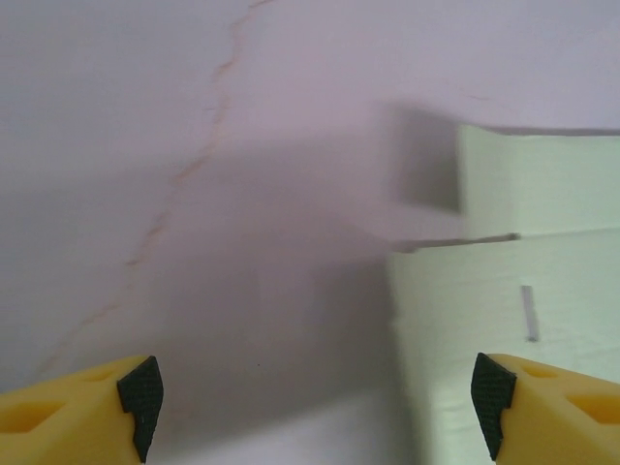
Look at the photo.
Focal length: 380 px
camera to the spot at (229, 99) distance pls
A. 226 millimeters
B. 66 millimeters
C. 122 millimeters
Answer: C
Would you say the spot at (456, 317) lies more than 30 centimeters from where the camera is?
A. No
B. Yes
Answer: A
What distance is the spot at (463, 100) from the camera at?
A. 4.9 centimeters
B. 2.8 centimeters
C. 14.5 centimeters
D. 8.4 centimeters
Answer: C
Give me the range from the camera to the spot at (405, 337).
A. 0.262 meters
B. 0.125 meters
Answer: B
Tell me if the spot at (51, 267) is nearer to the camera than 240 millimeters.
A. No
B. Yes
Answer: B
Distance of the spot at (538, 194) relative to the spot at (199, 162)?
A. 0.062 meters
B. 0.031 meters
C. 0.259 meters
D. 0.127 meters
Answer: D
